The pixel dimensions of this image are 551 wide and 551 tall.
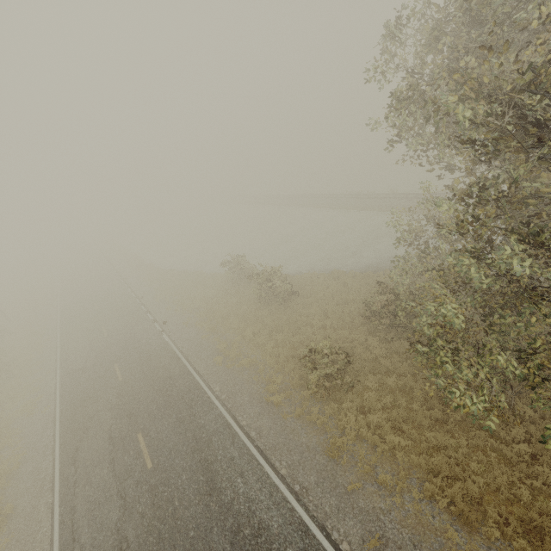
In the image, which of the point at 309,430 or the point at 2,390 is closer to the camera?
the point at 309,430

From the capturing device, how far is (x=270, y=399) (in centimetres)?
1288

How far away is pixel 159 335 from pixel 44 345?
12.9m

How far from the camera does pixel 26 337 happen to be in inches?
1093

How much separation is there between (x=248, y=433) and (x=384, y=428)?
18.9 ft

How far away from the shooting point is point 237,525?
920 centimetres

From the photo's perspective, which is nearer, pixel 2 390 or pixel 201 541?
pixel 201 541

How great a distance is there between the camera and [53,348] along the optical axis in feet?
79.5

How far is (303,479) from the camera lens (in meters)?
10.1

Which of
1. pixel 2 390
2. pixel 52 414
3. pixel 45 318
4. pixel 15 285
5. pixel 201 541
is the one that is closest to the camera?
pixel 201 541

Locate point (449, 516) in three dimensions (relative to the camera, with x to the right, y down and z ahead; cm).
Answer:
(524, 723, 827)

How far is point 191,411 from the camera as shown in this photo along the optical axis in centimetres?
1389

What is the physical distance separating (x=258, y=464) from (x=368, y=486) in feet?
13.4

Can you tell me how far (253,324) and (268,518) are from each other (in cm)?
1174

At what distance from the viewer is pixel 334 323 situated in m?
17.3

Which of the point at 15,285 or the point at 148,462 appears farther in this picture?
the point at 15,285

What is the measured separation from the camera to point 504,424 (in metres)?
9.84

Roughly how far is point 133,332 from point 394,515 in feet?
68.7

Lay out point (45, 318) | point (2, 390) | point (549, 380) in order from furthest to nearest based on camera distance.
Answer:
1. point (45, 318)
2. point (2, 390)
3. point (549, 380)
